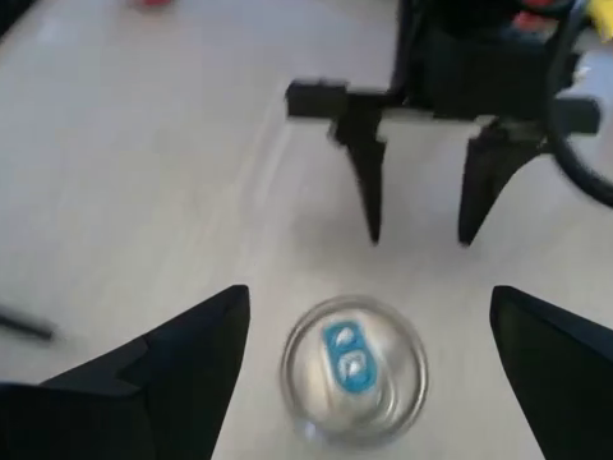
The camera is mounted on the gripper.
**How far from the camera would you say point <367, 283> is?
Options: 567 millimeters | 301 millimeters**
301 millimeters

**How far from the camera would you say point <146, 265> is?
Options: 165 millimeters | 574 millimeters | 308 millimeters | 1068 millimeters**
308 millimeters

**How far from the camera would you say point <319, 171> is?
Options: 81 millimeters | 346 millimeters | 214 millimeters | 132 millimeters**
346 millimeters

